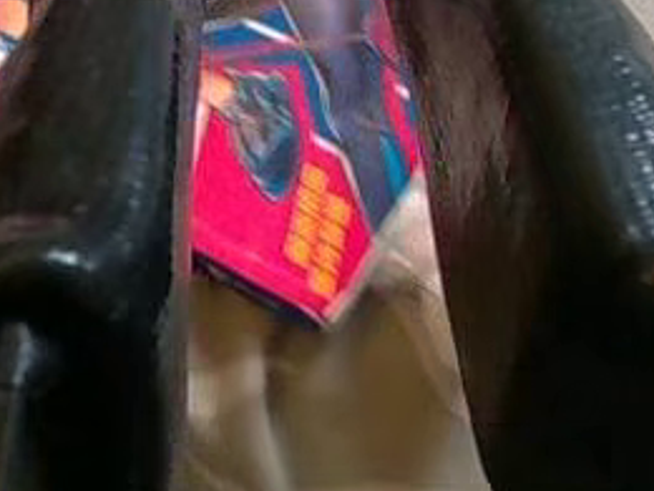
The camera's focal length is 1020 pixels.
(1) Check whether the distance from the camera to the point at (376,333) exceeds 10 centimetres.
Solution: Yes
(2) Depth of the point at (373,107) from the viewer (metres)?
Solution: About 0.30 metres
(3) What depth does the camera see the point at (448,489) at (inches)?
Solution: About 11 inches
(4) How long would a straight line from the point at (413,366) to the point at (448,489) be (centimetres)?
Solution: About 3 centimetres
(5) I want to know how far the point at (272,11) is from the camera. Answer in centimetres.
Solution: About 32 centimetres
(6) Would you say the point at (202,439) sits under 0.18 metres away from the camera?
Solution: No
